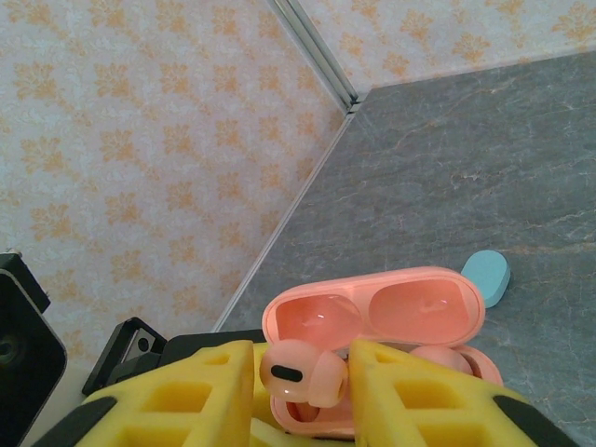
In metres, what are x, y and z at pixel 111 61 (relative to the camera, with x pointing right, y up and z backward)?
(-0.278, 0.232, -0.527)

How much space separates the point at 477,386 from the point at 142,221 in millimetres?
595

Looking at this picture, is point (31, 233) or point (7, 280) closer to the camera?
point (7, 280)

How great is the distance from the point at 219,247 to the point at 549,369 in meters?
0.529

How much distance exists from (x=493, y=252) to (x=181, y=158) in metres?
0.486

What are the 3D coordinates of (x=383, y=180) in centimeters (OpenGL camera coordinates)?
(12.8, 6.4, -57.5)

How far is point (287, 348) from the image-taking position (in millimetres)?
96

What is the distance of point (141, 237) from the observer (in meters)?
0.588

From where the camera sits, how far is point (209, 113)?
0.633m

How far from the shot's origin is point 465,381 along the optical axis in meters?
0.069

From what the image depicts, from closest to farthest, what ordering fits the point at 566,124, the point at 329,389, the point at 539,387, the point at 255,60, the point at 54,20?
the point at 329,389 < the point at 539,387 < the point at 566,124 < the point at 54,20 < the point at 255,60

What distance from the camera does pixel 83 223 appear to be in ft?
1.745

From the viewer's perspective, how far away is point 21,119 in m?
0.470

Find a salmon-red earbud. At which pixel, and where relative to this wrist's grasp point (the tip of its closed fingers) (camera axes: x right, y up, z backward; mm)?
[303,371], offset (0, -3, 2)

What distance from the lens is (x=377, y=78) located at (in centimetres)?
74.2

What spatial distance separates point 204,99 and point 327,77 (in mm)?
287

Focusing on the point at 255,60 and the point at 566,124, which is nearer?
the point at 566,124

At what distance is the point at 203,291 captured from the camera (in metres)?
0.672
